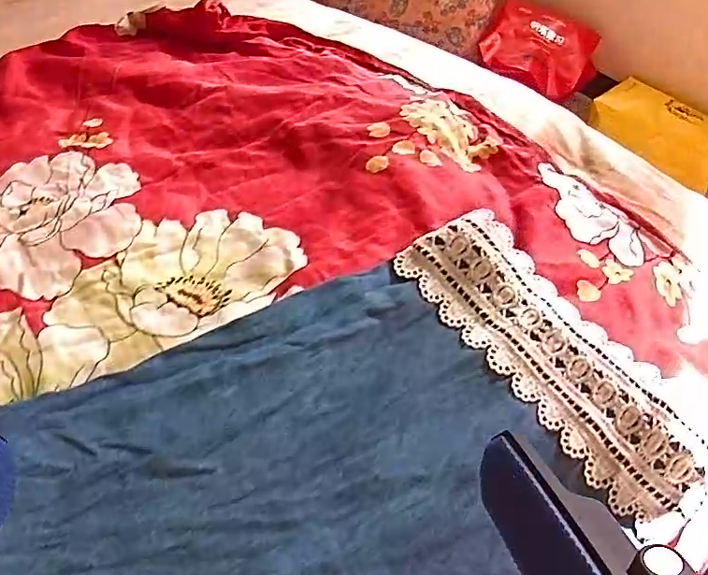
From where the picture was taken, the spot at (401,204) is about 14.7 in away.
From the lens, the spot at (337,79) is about 20.0 in away.
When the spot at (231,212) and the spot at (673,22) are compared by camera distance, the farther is the spot at (673,22).
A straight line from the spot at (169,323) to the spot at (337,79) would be 12.2 in long.
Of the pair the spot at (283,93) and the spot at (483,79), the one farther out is the spot at (483,79).
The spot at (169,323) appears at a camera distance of 11.8 in.
